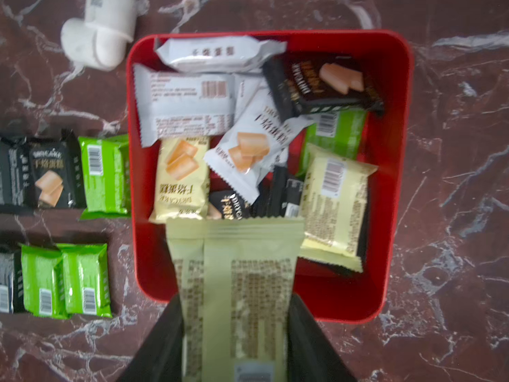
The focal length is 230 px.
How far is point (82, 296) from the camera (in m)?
0.242
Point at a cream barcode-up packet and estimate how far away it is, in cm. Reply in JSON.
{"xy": [334, 197], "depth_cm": 16.8}
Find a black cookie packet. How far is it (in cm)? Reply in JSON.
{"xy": [56, 163], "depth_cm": 22.3}
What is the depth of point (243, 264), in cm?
7.2
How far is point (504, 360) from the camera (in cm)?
21.4
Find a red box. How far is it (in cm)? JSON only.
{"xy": [346, 300], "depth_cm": 18.5}
